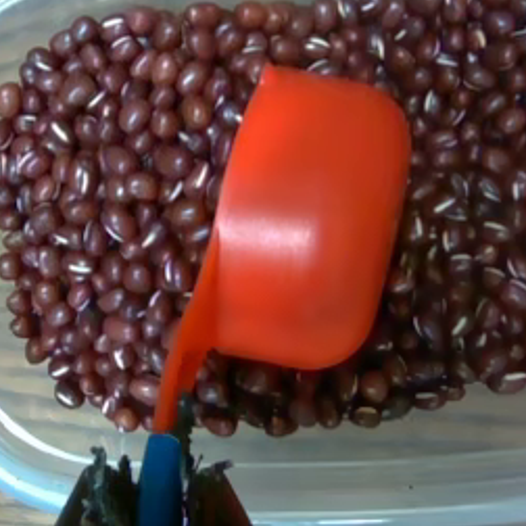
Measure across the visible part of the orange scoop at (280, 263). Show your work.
True size ≈ 3.4 cm
Edge pixels: (212, 242), (379, 295)
Apparent size = √((379 - 212)² + (295 - 242)²) = 175 px
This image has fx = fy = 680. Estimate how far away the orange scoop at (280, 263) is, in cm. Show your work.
Depth = focal length × true size / apparent size = 680 × 3.4 / 175 = 13.2 cm
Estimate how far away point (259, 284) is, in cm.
12.4
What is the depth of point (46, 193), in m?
0.149
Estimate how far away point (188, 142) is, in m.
0.145
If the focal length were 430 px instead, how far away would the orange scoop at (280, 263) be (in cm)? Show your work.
Depth = focal length × true size / apparent size = 430 × 3.4 / 175 = 8.4 cm
